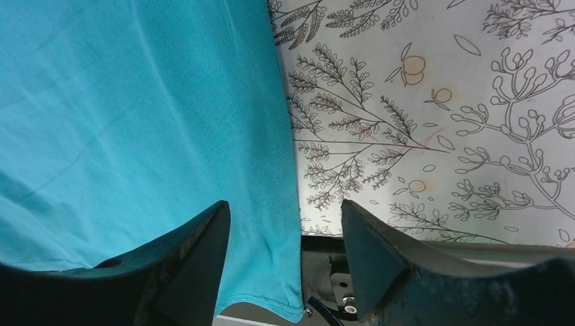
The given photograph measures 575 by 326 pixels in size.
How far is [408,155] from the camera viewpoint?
164 mm

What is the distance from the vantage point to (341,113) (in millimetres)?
162

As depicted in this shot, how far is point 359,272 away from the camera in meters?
0.111

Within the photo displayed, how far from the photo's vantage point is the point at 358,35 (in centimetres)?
13.7

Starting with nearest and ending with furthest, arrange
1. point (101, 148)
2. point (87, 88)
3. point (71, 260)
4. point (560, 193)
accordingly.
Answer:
point (560, 193)
point (87, 88)
point (101, 148)
point (71, 260)

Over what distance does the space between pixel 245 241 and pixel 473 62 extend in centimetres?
18.9

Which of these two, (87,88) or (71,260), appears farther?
(71,260)

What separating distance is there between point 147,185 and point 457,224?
0.732ft

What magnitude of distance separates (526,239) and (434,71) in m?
0.116

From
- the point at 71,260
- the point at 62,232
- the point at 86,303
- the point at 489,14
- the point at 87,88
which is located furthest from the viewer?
the point at 71,260

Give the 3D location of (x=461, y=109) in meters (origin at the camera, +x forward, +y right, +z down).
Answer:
(0.142, 0.082, -0.025)

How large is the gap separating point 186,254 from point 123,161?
18.0 centimetres

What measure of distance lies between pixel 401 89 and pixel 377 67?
0.051 feet

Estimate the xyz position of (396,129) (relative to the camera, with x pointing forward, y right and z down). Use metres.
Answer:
(0.157, 0.057, -0.017)

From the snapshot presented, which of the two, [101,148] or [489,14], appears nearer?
[489,14]

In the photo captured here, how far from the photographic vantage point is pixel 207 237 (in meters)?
0.105

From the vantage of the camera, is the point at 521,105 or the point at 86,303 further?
the point at 521,105

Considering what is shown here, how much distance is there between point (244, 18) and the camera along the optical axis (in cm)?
14.2

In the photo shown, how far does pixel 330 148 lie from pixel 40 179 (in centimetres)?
28.3

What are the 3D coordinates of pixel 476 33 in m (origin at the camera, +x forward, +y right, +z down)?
(0.124, 0.077, -0.053)

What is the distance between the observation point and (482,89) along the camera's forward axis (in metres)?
0.135

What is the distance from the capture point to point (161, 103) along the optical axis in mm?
189

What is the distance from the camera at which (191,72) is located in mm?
169
